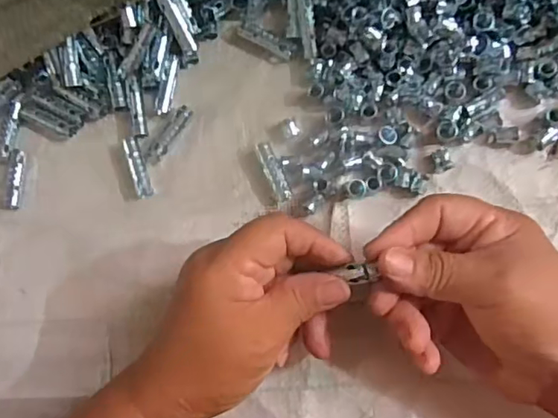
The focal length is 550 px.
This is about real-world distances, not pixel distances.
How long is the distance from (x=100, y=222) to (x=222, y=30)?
14.8 centimetres

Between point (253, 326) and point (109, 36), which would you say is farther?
point (109, 36)

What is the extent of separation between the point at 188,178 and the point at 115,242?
62mm

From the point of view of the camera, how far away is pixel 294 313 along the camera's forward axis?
26.9cm

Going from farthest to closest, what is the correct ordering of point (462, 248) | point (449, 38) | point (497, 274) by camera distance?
point (449, 38) > point (462, 248) > point (497, 274)

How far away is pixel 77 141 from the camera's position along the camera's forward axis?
0.364 meters

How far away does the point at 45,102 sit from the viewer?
0.359 metres

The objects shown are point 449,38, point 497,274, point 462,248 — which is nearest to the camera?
point 497,274

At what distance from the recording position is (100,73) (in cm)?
35.9

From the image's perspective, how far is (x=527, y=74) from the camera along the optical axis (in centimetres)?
33.9

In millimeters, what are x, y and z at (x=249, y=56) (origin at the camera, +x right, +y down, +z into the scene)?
(-19, -99, 361)

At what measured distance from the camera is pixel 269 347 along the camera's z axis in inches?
10.17

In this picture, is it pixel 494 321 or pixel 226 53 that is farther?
pixel 226 53

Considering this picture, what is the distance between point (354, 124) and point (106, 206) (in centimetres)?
16.7

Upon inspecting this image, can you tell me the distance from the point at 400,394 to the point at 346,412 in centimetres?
3.3

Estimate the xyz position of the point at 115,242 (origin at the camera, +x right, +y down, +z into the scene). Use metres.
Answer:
(-0.105, 0.022, 0.348)

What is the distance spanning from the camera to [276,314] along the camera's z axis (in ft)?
0.865

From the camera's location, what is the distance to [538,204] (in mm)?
335

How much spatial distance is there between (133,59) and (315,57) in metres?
0.115

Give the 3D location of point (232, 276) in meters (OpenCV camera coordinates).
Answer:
(-0.022, 0.031, 0.256)

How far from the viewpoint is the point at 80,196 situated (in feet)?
1.174

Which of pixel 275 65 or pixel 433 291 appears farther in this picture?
pixel 275 65

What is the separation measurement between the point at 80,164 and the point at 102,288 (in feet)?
0.282
